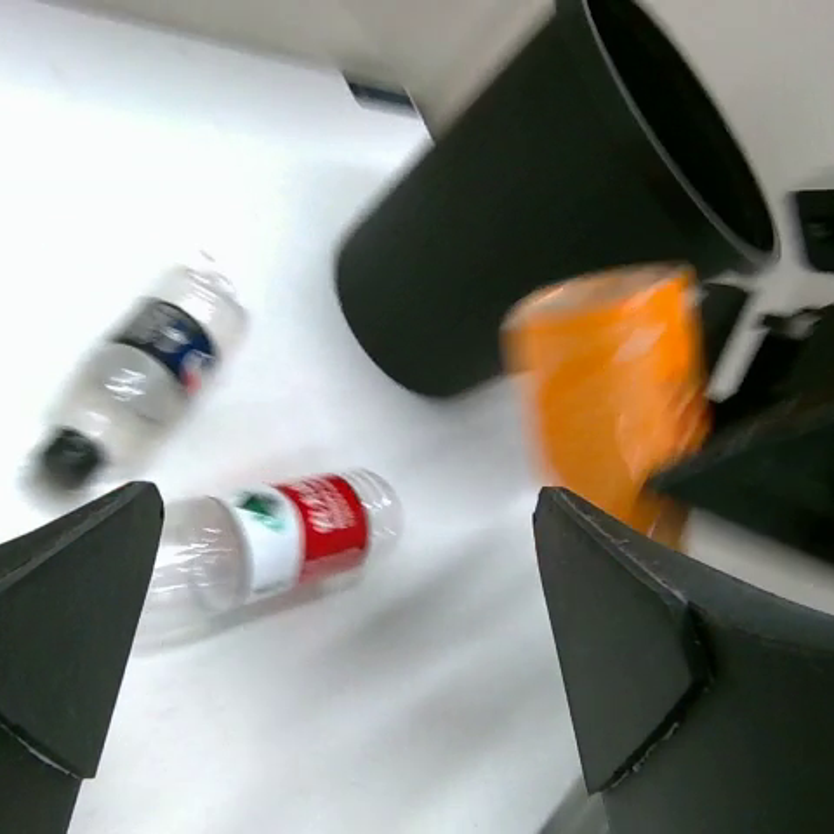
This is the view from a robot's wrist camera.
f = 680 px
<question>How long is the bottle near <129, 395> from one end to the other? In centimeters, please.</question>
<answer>About 15.9 cm</answer>
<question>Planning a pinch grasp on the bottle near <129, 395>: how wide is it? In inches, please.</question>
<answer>About 2.3 in</answer>
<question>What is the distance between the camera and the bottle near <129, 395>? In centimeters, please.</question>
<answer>About 37.1 cm</answer>
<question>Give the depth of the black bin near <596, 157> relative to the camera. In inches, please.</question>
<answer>About 15.5 in</answer>
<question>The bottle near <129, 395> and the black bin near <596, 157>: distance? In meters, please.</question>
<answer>About 0.298 m</answer>
